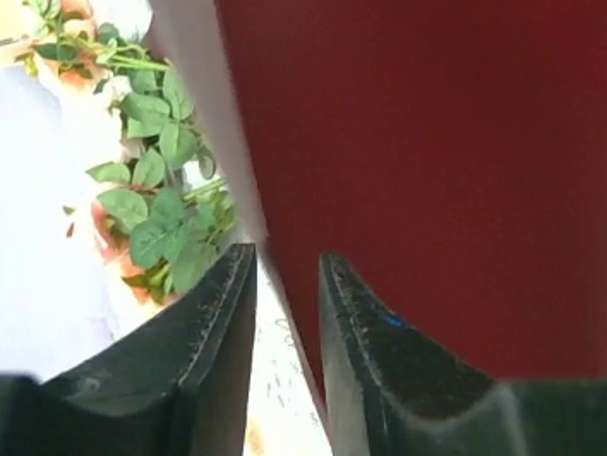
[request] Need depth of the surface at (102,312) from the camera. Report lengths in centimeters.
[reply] 81.5 centimeters
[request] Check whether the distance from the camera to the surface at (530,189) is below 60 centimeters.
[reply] yes
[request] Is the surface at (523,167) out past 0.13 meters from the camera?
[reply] yes
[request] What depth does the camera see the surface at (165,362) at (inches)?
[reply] 3.3 inches
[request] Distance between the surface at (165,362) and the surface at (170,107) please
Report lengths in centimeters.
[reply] 46.4 centimeters
